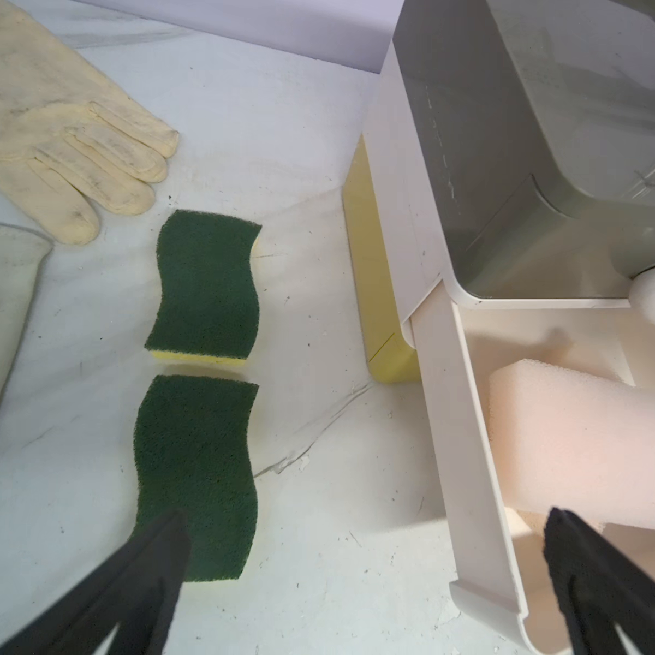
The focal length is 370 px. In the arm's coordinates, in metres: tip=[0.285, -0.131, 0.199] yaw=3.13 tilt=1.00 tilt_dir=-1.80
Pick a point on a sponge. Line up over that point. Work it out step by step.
Sponge: pixel (588, 442)
Spot straight below the gripper: (287, 533)
Error right in the picture ≈ 0.138 m
Error up in the picture ≈ 0.038 m
Picture right, in the arm's axes = (cos(yaw), sin(yaw)) = (cos(3.13), sin(3.13)) = (-1.000, 0.012)
Picture up, in the arm's axes = (-sin(yaw), cos(yaw)) = (-0.012, -1.000)
Move = error right × picture right + error up × picture up = 0.138 × (-1.000, 0.012) + 0.038 × (-0.012, -1.000) = (-0.138, -0.036) m
Goal = tip + move = (0.285, -0.131) + (-0.138, -0.036) = (0.147, -0.167) m
Distance to move = √((-0.138)² + (-0.036)²) = 0.143 m
Lined up already (within 0.02 m)? 0.143 ≥ 0.02, so no
